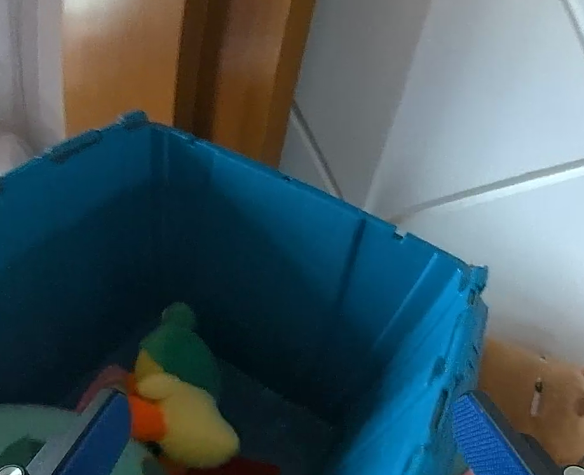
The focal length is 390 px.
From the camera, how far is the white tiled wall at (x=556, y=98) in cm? Looks like 37 centimeters.
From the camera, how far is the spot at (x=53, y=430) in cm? Looks like 25 centimeters.
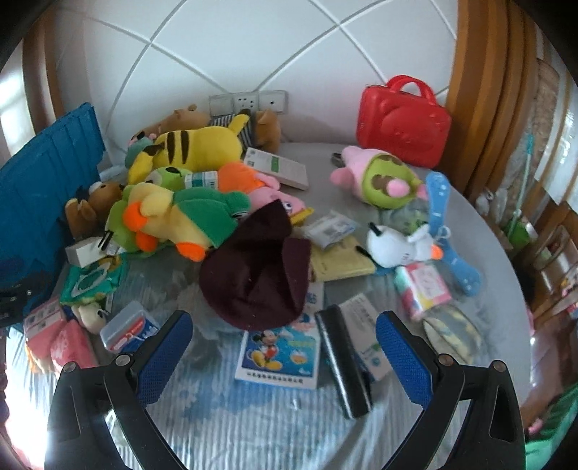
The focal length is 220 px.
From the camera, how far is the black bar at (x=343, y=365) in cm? Looks like 23 centimeters.
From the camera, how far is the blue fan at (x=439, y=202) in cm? Looks like 35 centimeters.
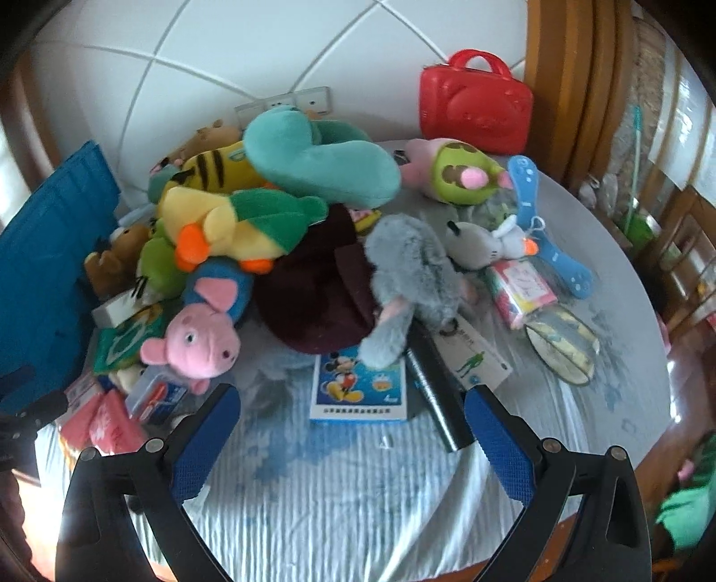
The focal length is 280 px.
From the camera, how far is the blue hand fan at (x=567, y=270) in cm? Looks like 33 centimeters.
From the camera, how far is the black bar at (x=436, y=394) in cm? Looks like 25 centimeters.
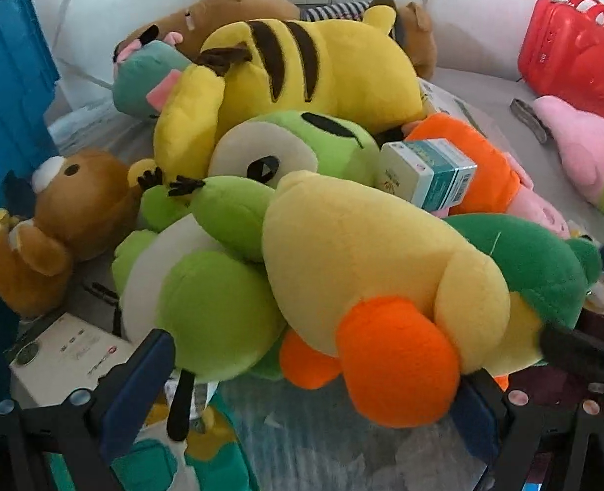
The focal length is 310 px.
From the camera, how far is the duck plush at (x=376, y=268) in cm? Looks like 9 centimeters.
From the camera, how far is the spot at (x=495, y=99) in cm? Looks like 41 centimeters.
